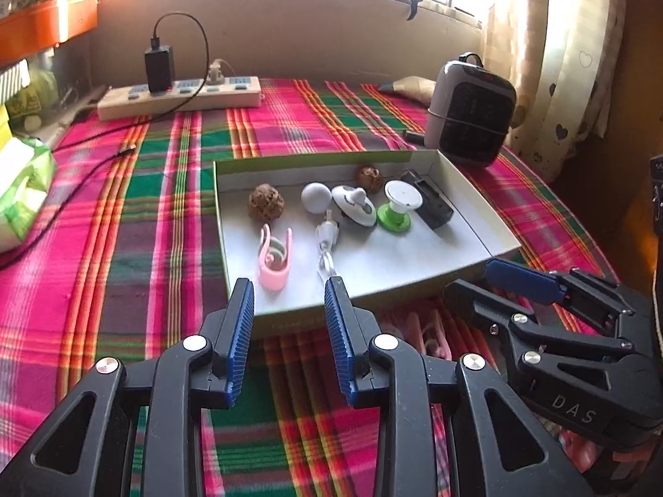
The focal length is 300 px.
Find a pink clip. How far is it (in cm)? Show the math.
Pixel: (273, 253)
Edge pixels: (259, 256), (290, 259)
Size in pixels = √((290 - 259)² + (259 - 256)²) = 31 px
Actual size ≈ 2.2 cm
Depth = focal length · actual size / size in pixels = 300 · 2.2 / 31 = 21.3 cm
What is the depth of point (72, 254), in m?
0.198
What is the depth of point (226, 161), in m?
0.245
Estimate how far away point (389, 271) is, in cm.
21.5
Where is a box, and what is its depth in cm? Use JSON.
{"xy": [387, 268], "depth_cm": 21.7}
